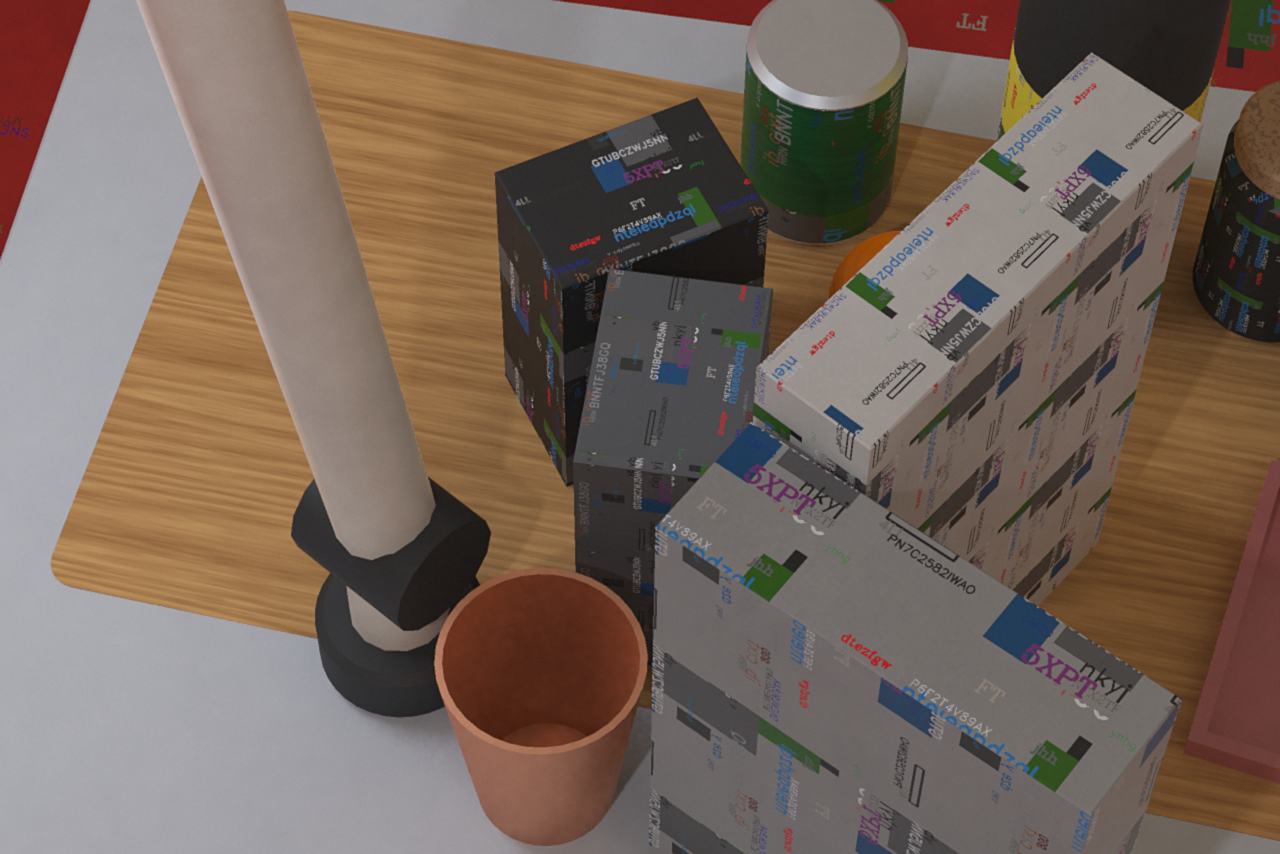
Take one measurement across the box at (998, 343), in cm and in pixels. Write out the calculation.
Physical span ≈ 18.6 cm
Opposite edges: (891, 511), (1158, 96)
Apparent span = √((1158 - 891)² + (511 - 96)²) = 493 px
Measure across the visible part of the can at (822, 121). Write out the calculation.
Physical span ≈ 7.2 cm
Opposite edges: (743, 117), (899, 125)
Apparent span = √((899 - 743)² + (125 - 117)²) = 156 px
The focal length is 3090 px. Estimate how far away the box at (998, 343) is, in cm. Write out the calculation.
Depth = focal length × physical span / apparent span = 3090 × 18.6 / 493 = 116.6 cm
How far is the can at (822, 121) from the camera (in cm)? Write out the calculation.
Depth = focal length × physical span / apparent span = 3090 × 7.2 / 156 = 142.6 cm
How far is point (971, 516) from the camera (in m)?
1.207
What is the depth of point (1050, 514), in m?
1.298
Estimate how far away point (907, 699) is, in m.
1.040
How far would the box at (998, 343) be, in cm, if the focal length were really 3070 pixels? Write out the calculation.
Depth = focal length × physical span / apparent span = 3070 × 18.6 / 493 = 115.8 cm
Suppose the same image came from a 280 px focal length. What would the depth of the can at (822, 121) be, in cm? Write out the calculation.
Depth = focal length × physical span / apparent span = 280 × 7.2 / 156 = 12.9 cm
